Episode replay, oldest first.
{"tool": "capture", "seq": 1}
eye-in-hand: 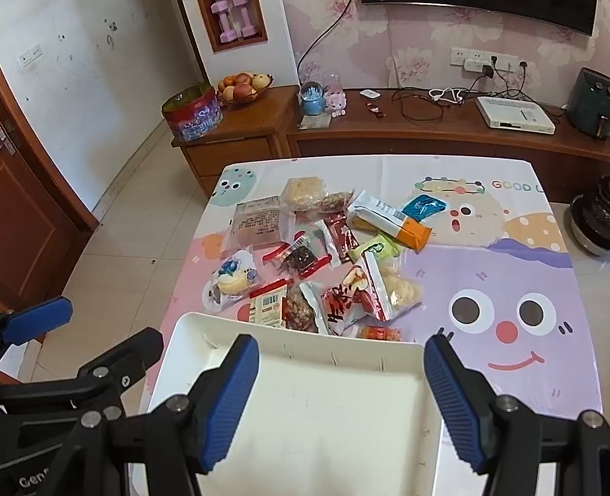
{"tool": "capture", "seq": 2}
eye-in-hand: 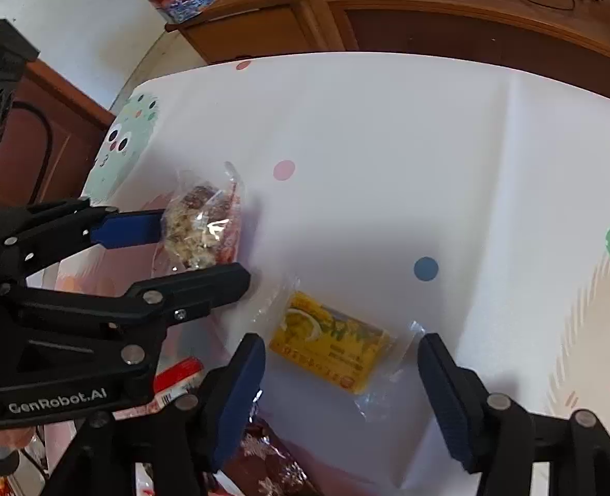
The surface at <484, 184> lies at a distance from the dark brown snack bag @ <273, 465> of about 15.6 centimetres.
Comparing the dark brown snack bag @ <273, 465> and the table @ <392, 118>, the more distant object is the table.
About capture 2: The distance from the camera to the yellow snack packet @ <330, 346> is 12.5 centimetres.
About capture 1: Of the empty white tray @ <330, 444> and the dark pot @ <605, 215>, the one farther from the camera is the dark pot.
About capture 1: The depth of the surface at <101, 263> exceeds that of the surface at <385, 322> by 120.7 centimetres.
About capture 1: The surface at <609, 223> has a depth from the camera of 84.4 centimetres.
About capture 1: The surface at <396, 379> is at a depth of 34.2 centimetres.
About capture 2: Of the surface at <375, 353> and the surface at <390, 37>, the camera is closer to the surface at <375, 353>.
